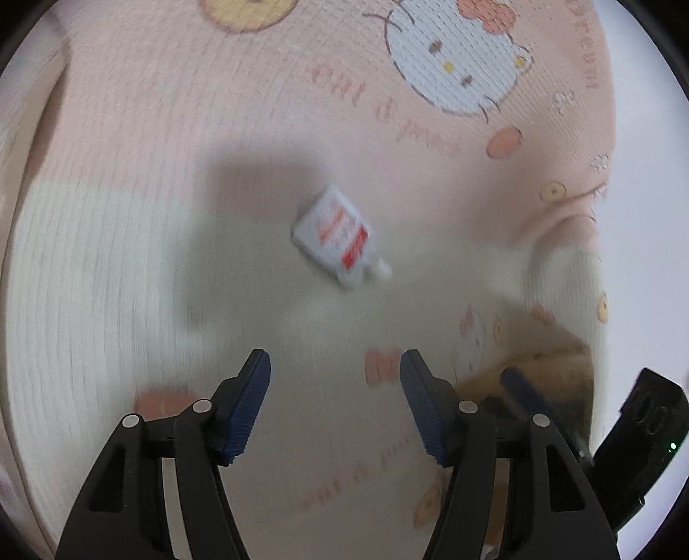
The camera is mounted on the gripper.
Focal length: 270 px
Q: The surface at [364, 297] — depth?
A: Roughly 280mm.
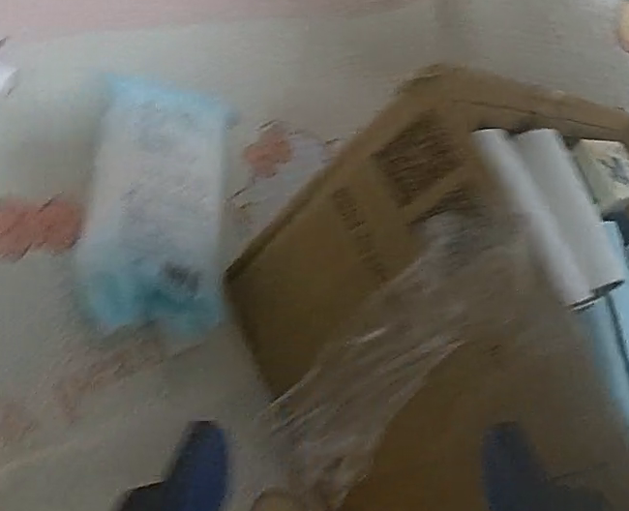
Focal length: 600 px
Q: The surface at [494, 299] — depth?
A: Roughly 228mm.
